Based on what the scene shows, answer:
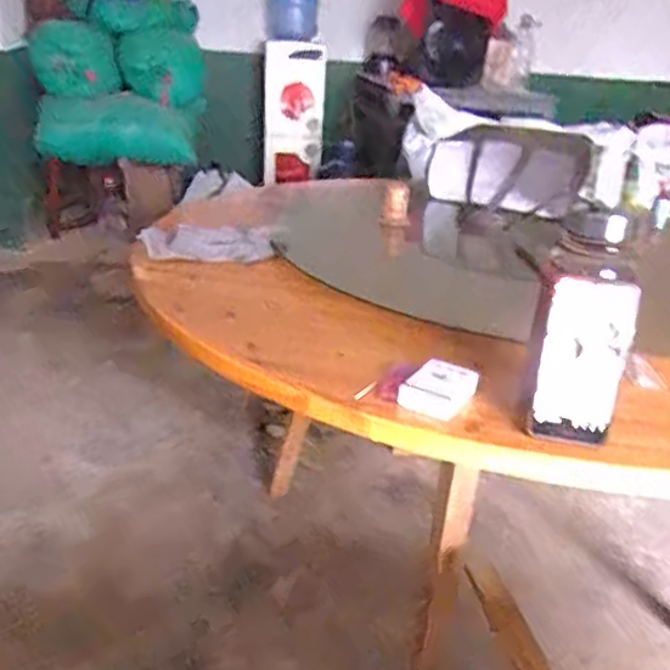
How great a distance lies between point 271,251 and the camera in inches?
49.10

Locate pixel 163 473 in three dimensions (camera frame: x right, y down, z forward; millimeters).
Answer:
(-438, 354, 1751)

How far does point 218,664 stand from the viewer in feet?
4.070

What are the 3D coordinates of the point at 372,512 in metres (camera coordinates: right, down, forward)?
(0.089, 0.416, 1.602)

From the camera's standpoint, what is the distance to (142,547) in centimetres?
152.7

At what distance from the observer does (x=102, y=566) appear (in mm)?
1454

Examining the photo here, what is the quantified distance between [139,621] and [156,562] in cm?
16.6

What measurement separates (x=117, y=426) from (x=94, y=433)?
0.072 m

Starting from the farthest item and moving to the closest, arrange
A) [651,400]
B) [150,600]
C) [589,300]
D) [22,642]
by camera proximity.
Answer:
[150,600], [22,642], [651,400], [589,300]

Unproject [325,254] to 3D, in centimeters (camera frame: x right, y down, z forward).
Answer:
(-2.1, -17.3, 148.6)

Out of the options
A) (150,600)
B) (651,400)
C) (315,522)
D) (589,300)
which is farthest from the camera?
(315,522)

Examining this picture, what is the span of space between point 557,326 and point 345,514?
1045mm

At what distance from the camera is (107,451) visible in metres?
2.007

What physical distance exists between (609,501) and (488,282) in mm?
655

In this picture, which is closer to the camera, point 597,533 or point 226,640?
point 226,640

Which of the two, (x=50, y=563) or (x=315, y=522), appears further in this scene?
(x=315, y=522)

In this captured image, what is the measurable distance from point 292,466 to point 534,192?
0.860 metres

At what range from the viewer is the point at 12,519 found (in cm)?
158.0

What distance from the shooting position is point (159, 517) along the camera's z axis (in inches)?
63.67

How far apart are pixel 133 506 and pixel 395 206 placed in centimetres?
93.2

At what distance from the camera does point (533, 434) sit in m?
0.694

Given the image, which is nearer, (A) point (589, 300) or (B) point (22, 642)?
(A) point (589, 300)

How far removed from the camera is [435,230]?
5.484 feet
